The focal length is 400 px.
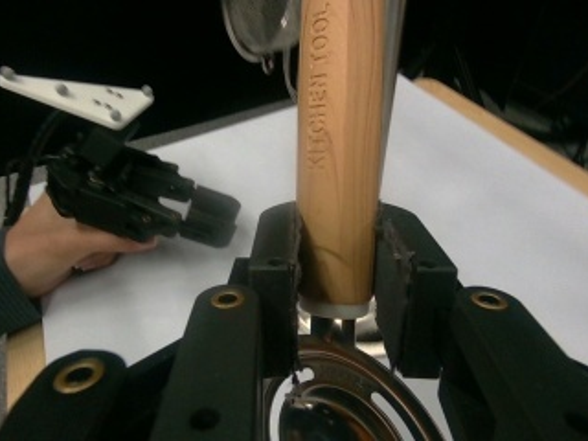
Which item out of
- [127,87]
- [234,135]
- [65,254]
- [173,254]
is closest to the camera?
[65,254]

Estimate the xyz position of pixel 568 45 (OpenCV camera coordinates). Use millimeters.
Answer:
(939, -600, 1350)

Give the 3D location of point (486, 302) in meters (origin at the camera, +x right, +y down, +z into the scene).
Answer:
(0.034, 0.015, 0.071)

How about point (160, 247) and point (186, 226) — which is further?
point (160, 247)

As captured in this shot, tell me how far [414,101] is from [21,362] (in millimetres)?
505

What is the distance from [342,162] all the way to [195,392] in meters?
0.061

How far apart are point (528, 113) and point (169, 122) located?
1.384 meters

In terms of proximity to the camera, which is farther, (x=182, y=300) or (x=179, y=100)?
(x=179, y=100)

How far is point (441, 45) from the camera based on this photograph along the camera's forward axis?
1.391 metres

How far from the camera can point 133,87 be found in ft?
3.915

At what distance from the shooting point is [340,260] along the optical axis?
9.6 centimetres

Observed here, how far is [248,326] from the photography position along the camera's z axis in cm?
6.4

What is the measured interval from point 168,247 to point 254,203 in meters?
0.095

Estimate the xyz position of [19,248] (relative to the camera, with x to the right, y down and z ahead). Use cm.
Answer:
(-20.6, 2.1, 29.8)

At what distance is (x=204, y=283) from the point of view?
0.342m

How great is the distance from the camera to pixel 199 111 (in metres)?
1.349

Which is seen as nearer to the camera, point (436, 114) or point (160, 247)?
point (160, 247)

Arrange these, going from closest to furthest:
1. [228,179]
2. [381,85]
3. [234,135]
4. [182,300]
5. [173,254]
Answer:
[381,85], [182,300], [173,254], [228,179], [234,135]

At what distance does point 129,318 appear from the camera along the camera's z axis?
32.2 cm

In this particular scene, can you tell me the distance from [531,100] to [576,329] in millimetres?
1549

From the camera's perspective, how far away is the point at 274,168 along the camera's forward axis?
0.444 metres

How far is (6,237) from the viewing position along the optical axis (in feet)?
0.995

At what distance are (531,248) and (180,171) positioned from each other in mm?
360
